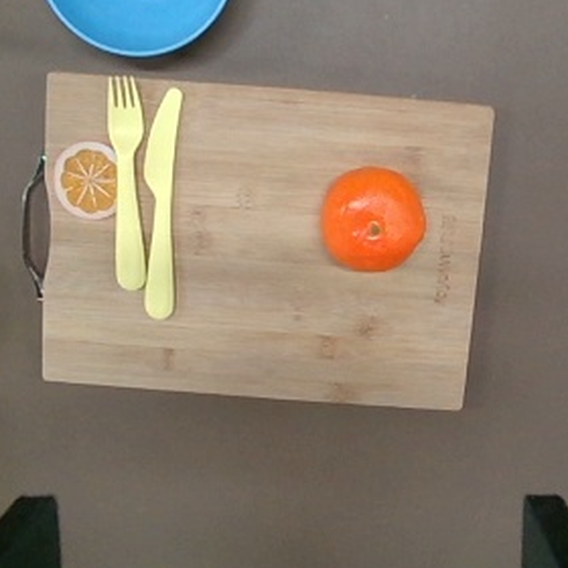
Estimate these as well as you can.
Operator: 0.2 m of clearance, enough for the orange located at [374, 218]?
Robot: Yep
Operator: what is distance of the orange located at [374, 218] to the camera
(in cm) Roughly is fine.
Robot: 54
